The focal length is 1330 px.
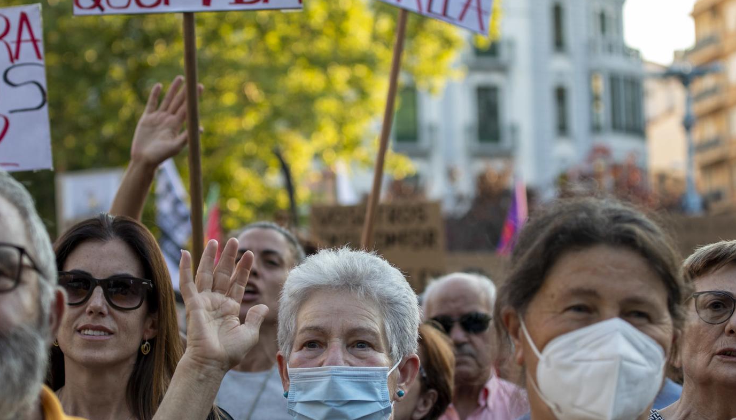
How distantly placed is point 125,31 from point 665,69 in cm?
2177

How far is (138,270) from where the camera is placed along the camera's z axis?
4157 millimetres

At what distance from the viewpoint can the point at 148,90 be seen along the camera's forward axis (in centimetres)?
2010

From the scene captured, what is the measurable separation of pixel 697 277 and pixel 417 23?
64.9 ft

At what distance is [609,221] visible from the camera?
116 inches

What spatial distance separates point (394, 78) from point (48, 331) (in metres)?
3.74

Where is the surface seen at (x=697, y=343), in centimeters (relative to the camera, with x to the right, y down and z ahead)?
(101, 41, 408)

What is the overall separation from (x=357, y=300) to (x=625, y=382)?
1263 millimetres

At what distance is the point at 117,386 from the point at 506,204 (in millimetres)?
21465

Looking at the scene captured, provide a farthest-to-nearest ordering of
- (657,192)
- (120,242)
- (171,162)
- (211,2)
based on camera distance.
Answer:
(657,192) > (171,162) > (211,2) > (120,242)

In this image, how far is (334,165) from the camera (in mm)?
23584

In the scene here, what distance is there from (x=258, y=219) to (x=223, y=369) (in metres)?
19.2

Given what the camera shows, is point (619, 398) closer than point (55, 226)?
Yes

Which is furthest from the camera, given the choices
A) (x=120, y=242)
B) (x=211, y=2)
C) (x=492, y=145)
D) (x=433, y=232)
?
(x=492, y=145)

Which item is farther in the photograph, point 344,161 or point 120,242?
point 344,161

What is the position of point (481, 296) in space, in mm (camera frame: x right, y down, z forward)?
(530, 406, 6187)

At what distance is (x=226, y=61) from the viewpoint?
67.4 ft

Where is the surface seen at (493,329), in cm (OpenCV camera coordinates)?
(32, 31, 341)

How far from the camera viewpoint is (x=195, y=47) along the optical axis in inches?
206

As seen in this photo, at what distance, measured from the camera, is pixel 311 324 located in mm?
3831

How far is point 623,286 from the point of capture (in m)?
2.86

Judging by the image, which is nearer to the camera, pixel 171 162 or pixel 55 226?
pixel 171 162

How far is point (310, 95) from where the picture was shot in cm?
2140
